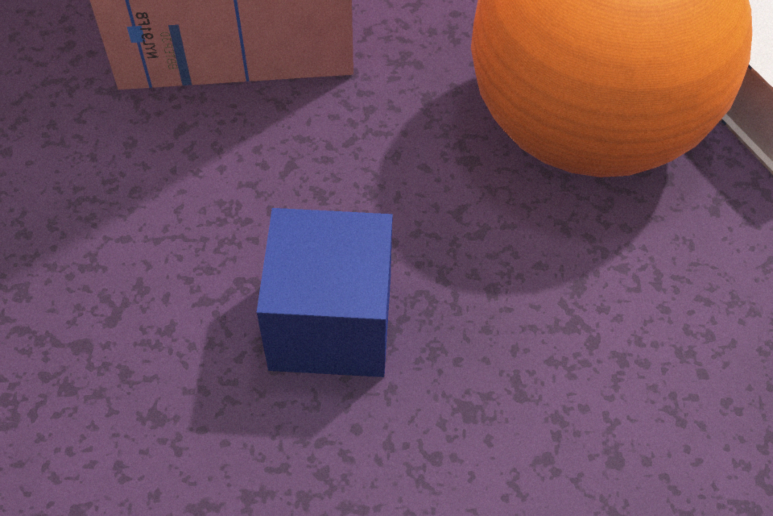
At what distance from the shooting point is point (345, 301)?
0.635 ft

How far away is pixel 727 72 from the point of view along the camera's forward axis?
0.680ft

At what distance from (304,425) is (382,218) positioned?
0.047 metres

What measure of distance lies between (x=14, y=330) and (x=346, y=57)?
0.108 metres

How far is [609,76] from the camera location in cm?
20.1

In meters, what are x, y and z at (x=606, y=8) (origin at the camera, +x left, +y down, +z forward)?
(-0.045, -0.051, 0.199)

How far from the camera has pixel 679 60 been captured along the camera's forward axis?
0.200 metres

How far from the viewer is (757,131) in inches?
9.72

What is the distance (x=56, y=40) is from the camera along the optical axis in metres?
0.268

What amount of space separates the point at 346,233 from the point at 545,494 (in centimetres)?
6.8

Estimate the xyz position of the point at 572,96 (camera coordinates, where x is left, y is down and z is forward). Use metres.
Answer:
(-0.039, -0.034, 0.205)

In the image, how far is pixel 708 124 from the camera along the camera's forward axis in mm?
216

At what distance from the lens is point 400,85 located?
0.260 metres

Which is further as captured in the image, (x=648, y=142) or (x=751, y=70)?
(x=751, y=70)

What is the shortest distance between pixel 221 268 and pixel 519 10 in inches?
3.53

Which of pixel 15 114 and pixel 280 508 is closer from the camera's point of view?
pixel 280 508

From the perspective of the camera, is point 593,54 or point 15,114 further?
point 15,114

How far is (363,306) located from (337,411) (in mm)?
29

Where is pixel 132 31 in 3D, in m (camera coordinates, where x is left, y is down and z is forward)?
(0.063, -0.056, 0.241)

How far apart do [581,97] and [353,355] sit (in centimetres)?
7.3

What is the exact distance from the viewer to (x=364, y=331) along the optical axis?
0.196m
